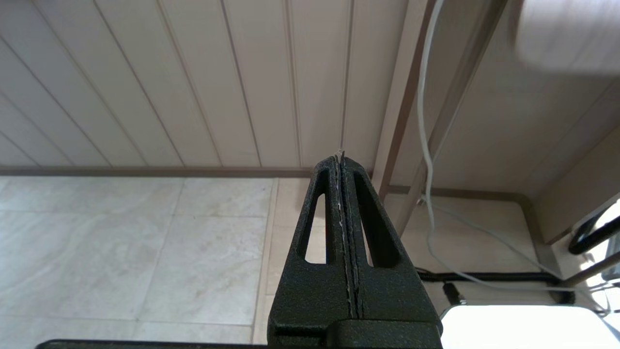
further back: the surface at x=239, y=222 or the surface at x=227, y=15 ... the surface at x=239, y=222
the surface at x=147, y=113 observed depth ... 81.3 cm
sensor-to-surface at x=234, y=122 distance ... 83.9 cm
the surface at x=64, y=108 depth ... 80.3 cm
the surface at x=257, y=211 depth ... 94.0 cm
